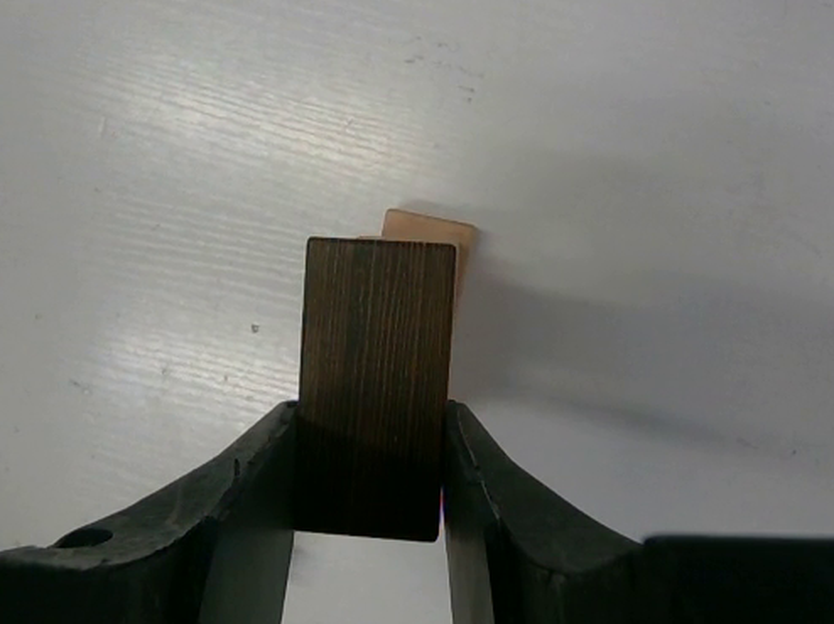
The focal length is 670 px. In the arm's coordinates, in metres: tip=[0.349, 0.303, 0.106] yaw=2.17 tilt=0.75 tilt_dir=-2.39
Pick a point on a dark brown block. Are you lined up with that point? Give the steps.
Dark brown block: at (379, 381)
Where the gripper would land if lowered vertically: (371, 419)
Offset right in the picture ≈ 0.006 m
Offset up in the picture ≈ 0.012 m
Picture right, in the arm's axes = (cos(yaw), sin(yaw)) = (cos(2.17), sin(2.17)) = (-0.564, 0.826)
Picture up, in the arm's axes = (-sin(yaw), cos(yaw)) = (-0.826, -0.564)
Move = offset right · picture right + offset up · picture up = 0.006 · (-0.564, 0.826) + 0.012 · (-0.826, -0.564) = (-0.013, -0.002) m
Goal = tip + move = (0.349, 0.303) + (-0.013, -0.002) = (0.336, 0.301) m
Length of the move = √((-0.013)² + (-0.002)²) = 0.013 m
Lined up (within 0.02 m)? 0.013 < 0.02, so yes
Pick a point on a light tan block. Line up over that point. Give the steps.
Light tan block: at (426, 226)
Where the gripper would land if lowered vertically: (371, 419)
Offset right in the picture ≈ 0.004 m
Offset up in the picture ≈ 0.045 m
Picture right, in the arm's axes = (cos(yaw), sin(yaw)) = (cos(2.17), sin(2.17)) = (-0.564, 0.826)
Picture up, in the arm's axes = (-sin(yaw), cos(yaw)) = (-0.826, -0.564)
Move = offset right · picture right + offset up · picture up = 0.004 · (-0.564, 0.826) + 0.045 · (-0.826, -0.564) = (-0.039, -0.022) m
Goal = tip + move = (0.349, 0.303) + (-0.039, -0.022) = (0.310, 0.281) m
Length of the move = √((-0.039)² + (-0.022)²) = 0.045 m
Already lined up (within 0.02 m)? 0.045 ≥ 0.02, so no
